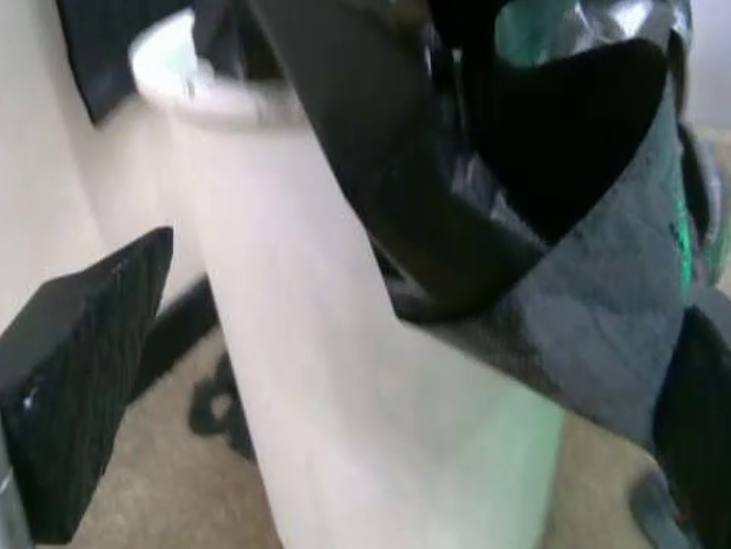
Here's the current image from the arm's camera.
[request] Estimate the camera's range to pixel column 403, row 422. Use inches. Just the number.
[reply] 8.6
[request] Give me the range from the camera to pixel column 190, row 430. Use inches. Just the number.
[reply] 17.9
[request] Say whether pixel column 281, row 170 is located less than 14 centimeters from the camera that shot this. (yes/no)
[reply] No.
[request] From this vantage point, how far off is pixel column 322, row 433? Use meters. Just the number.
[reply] 0.230
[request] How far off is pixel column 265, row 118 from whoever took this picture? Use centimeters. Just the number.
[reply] 16.5
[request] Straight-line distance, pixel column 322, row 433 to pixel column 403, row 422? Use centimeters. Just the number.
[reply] 3.9
